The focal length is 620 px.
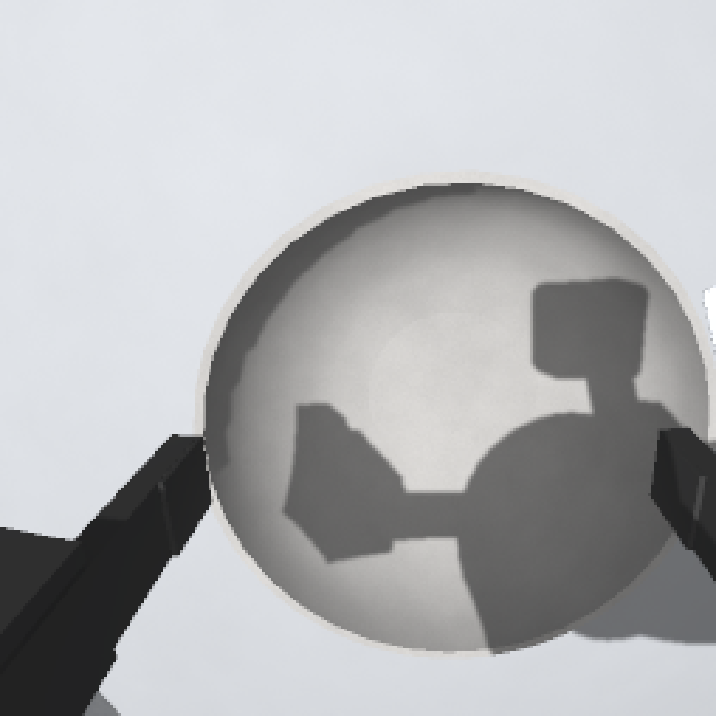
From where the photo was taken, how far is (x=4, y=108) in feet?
0.675

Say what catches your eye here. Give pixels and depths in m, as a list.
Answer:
- bowl (452, 412): 0.211 m

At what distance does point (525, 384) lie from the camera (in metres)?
0.206

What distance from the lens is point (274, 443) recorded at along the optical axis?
19.9cm

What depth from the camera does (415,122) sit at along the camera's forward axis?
0.628 ft

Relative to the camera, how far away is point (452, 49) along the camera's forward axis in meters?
0.184

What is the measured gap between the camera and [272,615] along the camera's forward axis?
248mm
